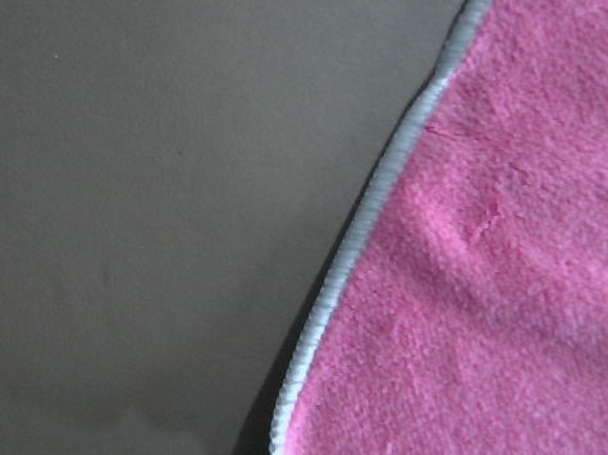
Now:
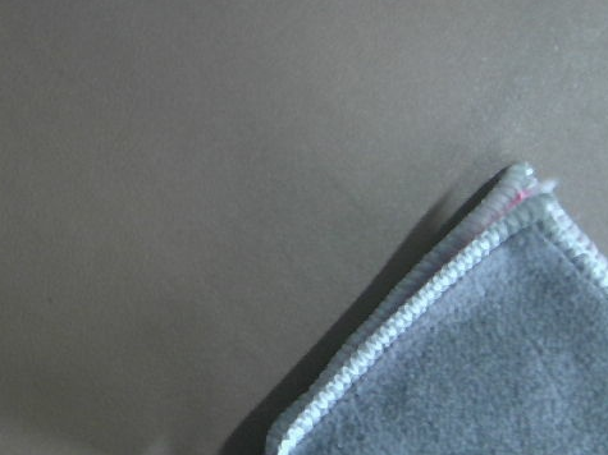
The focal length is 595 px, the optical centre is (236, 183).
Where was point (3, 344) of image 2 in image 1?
[156, 229]
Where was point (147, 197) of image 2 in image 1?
[237, 64]
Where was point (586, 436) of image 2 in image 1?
out of view
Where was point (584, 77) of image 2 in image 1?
out of view
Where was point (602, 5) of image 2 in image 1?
out of view
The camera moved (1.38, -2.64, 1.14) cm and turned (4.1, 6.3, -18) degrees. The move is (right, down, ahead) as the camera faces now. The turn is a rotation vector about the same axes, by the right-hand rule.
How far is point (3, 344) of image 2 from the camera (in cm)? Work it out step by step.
In image 1: (156, 229)
Lens distortion: small
Corrected for the turn = (156, 229) rotated by (-4.1, -6.3, 18) degrees = (71, 235)
Parallax in y = 235 - 344 = -109 px
Pixels from centre = 235 - 183 = 52 px
Depth = (focal length × move down - pixels from centre × move ahead) / parallax = (595 × (-2.64) - 52 × 1.14) / (-109) = (-1570.8 - 59.28) / (-109) = -1630.08 / (-109) = 15.0 cm
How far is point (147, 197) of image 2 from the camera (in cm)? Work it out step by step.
In image 1: (237, 64)
Lens distortion: small
Corrected for the turn = (237, 64) rotated by (-4.1, -6.3, 18) degrees = (203, 103)
Parallax in y = 103 - 197 = -94 px
Pixels from centre = 103 - 183 = -80 px
Depth = (focal length × move down - pixels from centre × move ahead) / parallax = (595 × (-2.64) - (-80) × 1.14) / (-94) = (-1570.8 - (-91.2)) / (-94) = -1479.6 / (-94) = 15.7 cm
